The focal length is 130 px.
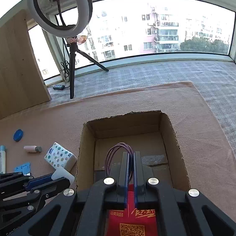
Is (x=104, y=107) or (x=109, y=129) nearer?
(x=109, y=129)

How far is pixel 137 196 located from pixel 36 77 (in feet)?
1.725

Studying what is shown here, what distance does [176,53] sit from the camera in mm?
520

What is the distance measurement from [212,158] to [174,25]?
54.0 centimetres

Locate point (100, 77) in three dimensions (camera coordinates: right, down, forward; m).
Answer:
(-0.075, -0.163, 0.510)

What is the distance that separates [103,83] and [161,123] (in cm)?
28.8

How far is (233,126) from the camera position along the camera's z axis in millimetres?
248

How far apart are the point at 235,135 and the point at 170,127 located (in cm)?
21.0

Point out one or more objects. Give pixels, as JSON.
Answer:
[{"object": "round blue lid", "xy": [18, 135]}]

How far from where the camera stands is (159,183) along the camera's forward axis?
0.073 m

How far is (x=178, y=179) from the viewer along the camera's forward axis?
0.609 ft

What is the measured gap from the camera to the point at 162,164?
9.30 inches

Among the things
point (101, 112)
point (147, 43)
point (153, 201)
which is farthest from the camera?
point (147, 43)

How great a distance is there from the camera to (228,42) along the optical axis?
0.421 meters

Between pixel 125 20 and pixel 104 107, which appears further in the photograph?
pixel 125 20

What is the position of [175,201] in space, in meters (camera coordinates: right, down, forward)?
(0.030, 0.046, 0.055)

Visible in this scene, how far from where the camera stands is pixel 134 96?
0.390 metres

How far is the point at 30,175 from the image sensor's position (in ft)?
0.890
